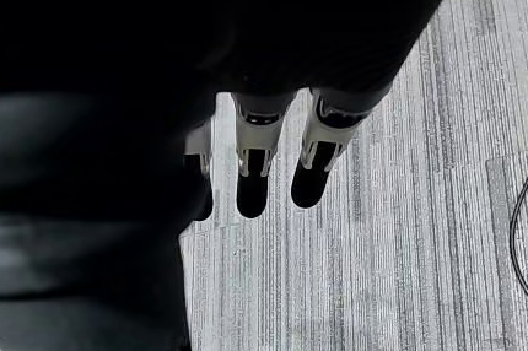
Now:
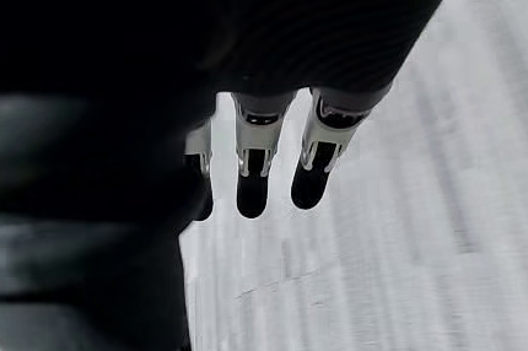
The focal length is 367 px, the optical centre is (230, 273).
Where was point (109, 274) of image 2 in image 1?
on the gripper
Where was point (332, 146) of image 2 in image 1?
on the gripper
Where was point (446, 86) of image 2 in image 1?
hidden
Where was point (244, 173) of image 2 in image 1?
on the gripper
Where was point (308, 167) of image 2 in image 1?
on the gripper
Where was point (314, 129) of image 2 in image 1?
on the gripper
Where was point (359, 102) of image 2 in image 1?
on the gripper
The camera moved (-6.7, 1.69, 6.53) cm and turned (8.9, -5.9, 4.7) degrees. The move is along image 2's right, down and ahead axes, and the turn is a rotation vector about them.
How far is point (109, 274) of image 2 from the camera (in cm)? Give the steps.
In image 1: it moves with the camera, so can't triangulate
Depth by eye ≈ 5.5 cm
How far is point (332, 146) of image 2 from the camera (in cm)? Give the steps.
In image 1: it moves with the camera, so can't triangulate
Depth by eye ≈ 13.0 cm
